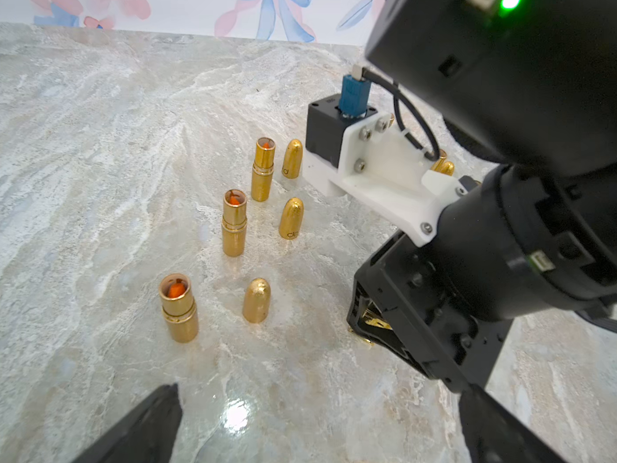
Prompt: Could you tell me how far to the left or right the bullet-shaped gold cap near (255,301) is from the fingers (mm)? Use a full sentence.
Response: To be in line with the bullet-shaped gold cap near (255,301), the fingertips should slide 45 mm to the left.

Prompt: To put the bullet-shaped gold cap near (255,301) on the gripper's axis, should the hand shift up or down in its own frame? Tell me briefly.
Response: Move down.

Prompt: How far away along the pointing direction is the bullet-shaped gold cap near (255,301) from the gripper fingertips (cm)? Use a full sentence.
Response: The forward offset of the bullet-shaped gold cap near (255,301) from the gripper's fingertips along the approach axis is 9.8 cm.

